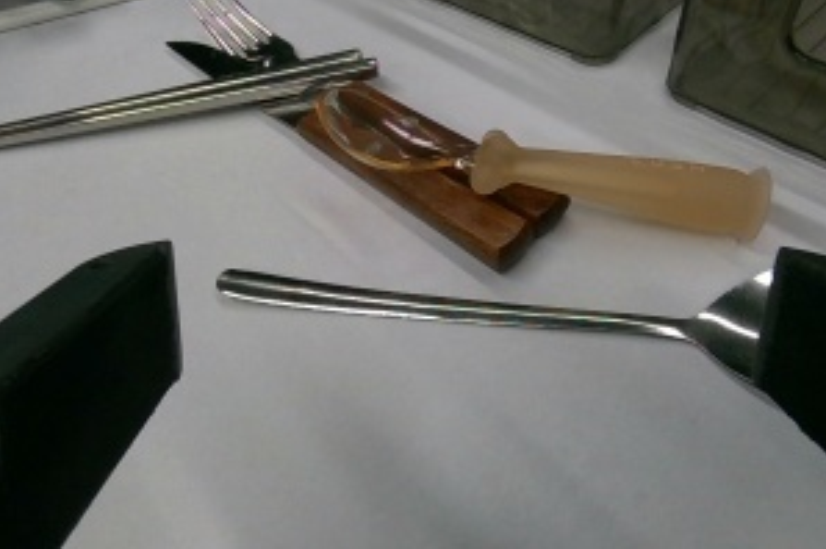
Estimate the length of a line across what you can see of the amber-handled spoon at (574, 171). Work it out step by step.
True size ≈ 13.4 cm
Edges: (323, 120), (766, 211)
Size in pixels = √((766 - 323)² + (211 - 120)²) = 452 px
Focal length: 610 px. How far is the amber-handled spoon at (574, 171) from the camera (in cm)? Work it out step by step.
Depth = focal length × true size / size in pixels = 610 × 13.4 / 452 = 18.1 cm
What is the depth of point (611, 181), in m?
0.17
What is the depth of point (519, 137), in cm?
20.8
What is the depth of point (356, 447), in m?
0.14
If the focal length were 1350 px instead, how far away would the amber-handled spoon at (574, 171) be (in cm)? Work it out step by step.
Depth = focal length × true size / size in pixels = 1350 × 13.4 / 452 = 40.0 cm
